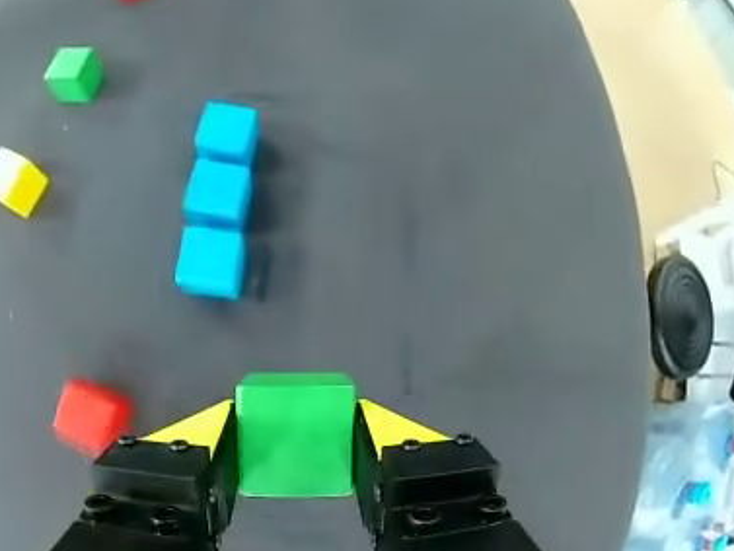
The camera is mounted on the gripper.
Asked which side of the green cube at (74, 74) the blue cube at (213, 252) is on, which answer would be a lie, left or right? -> left
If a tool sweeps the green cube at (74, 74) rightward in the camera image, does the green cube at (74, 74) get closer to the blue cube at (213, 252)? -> yes
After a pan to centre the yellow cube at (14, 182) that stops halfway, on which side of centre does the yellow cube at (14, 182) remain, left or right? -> left
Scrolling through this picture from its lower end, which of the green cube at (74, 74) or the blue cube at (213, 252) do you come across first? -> the blue cube
